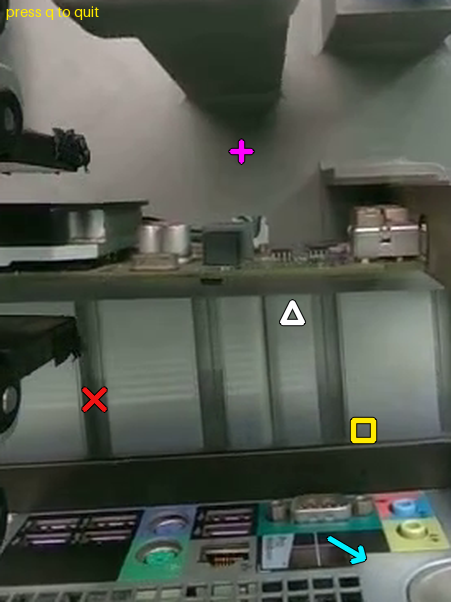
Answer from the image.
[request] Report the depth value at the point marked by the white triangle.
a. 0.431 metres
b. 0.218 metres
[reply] b. 0.218 metres
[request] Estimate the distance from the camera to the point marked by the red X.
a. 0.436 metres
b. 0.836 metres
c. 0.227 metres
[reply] c. 0.227 metres
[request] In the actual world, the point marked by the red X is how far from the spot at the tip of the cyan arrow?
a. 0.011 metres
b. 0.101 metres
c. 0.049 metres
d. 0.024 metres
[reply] b. 0.101 metres
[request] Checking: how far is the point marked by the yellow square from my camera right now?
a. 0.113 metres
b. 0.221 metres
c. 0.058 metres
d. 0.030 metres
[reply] b. 0.221 metres
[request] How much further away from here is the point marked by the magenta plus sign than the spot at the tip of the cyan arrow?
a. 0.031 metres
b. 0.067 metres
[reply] a. 0.031 metres
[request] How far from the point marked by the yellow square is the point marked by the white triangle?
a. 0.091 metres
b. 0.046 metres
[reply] b. 0.046 metres
